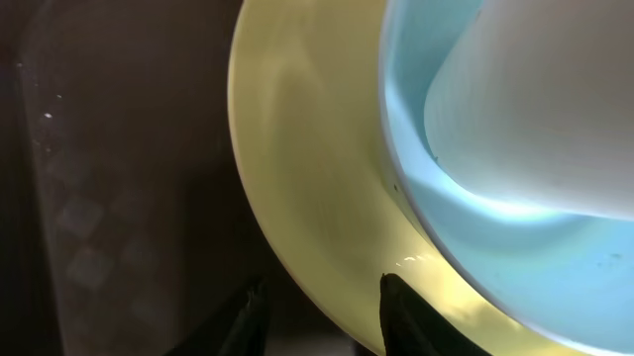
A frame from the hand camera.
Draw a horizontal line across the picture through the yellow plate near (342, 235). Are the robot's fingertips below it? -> Yep
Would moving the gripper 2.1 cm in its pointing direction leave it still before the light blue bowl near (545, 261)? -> Nope
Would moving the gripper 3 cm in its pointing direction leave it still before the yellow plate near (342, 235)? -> Nope
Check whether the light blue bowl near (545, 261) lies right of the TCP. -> Yep
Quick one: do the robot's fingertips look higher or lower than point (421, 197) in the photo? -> Lower
